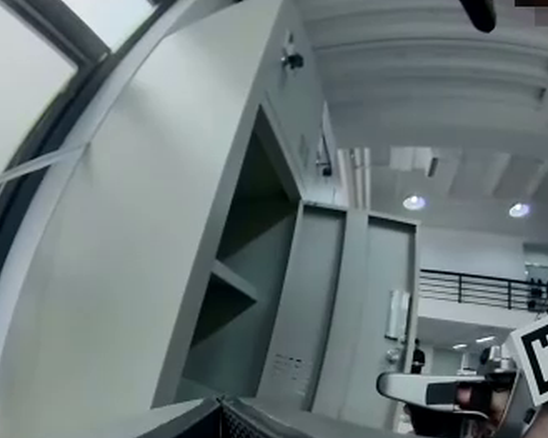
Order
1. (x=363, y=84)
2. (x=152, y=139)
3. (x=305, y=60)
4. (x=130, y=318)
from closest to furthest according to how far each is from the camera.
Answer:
(x=130, y=318) → (x=152, y=139) → (x=305, y=60) → (x=363, y=84)

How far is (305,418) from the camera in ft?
0.246

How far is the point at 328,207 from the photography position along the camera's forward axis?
54.0 cm

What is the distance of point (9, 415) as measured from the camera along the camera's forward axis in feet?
0.576

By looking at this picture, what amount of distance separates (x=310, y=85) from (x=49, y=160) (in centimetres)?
64.3

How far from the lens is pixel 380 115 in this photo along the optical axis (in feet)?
6.433

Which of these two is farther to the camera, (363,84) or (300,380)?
(363,84)

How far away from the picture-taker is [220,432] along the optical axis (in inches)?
3.18

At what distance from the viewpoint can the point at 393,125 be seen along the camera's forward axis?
1.903m

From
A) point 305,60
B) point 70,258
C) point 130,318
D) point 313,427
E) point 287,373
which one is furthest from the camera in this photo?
point 305,60

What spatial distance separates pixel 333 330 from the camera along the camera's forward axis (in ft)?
1.387

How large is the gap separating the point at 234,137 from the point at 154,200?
118mm

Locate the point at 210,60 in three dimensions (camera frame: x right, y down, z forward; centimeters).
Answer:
(-10.1, -29.6, 43.4)

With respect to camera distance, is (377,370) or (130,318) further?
(377,370)

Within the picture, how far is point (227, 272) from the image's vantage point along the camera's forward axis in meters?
0.376

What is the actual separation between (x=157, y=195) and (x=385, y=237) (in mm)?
446

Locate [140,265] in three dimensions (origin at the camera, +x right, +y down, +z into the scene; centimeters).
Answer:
(-13.6, 4.5, 23.1)

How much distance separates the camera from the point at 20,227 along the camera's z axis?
471 millimetres

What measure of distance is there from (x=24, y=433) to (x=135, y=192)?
39.4 cm

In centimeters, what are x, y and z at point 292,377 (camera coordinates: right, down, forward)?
(4.4, 27.4, 39.4)

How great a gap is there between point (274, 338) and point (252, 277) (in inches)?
5.55

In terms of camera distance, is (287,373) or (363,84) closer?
(287,373)

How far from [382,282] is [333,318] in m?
0.126
